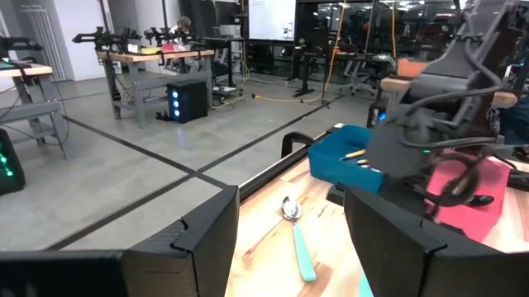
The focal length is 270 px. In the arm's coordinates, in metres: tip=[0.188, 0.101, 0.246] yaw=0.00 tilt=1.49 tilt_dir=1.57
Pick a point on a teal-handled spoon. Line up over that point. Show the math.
Teal-handled spoon: pixel (291, 207)
Where the gripper would land: below the picture
Gap right in the picture: about 0.045 m
Gap up in the picture: about 0.329 m
Picture right, in the arm's axes = (cos(yaw), sin(yaw)) = (cos(0.00), sin(0.00)) = (1.000, 0.000)
Picture up, in the arm's axes = (-sin(yaw), cos(yaw)) = (0.000, 1.000)
Move = gap right * picture right + gap up * picture up = 0.045 * (1.000, 0.000) + 0.329 * (0.000, 1.000) = (0.045, 0.329) m
Target = tip + move = (0.188, 0.101) + (0.045, 0.329) = (0.233, 0.430) m
Distance to move = sqrt(0.045^2 + 0.329^2) = 0.332 m
Already lined up (within 0.02 m)? 0.332 >= 0.02, so no
